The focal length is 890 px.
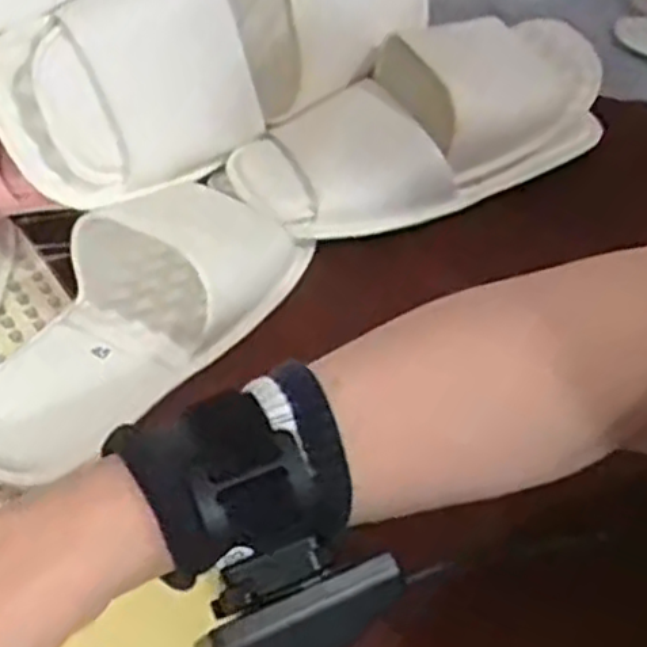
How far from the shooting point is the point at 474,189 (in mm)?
533

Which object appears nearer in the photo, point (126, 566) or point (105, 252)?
point (126, 566)

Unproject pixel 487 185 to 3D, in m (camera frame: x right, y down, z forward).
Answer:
(0.096, -0.081, 0.530)

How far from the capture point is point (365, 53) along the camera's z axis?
56.3 centimetres

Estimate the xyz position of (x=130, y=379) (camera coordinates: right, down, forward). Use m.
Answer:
(-0.094, 0.027, 0.430)

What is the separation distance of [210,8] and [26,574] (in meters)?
0.348

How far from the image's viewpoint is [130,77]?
0.551 m

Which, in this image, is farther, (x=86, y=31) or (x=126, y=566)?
(x=86, y=31)

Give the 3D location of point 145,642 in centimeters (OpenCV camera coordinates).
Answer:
(-6.8, 12.2, 33.1)

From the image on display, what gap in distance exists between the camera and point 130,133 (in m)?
0.572

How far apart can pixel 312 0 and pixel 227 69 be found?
0.070 meters

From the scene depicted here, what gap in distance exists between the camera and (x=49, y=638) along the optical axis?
0.821ft

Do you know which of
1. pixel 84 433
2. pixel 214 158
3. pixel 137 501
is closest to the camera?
pixel 137 501

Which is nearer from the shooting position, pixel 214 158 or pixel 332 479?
pixel 332 479

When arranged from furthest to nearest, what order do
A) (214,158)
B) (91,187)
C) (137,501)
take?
1. (214,158)
2. (91,187)
3. (137,501)

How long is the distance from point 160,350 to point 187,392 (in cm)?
2.6

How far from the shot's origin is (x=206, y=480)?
0.862 ft

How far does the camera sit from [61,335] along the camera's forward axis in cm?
45.2

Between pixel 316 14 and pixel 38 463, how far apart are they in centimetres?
31.8

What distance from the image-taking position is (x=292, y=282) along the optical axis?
1.653ft

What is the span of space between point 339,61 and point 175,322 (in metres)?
0.212

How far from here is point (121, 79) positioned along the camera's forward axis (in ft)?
1.817

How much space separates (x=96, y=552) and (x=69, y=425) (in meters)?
0.165
